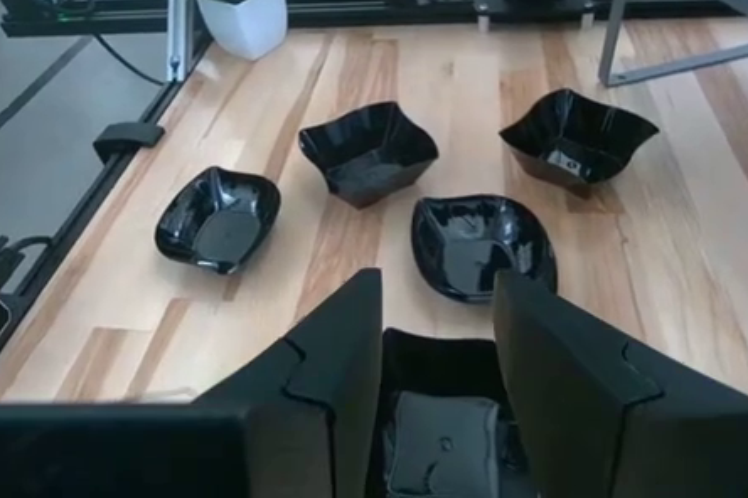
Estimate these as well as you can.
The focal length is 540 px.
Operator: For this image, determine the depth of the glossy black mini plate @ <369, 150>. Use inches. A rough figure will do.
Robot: 17 in
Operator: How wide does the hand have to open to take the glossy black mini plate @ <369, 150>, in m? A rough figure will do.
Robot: 0.08 m
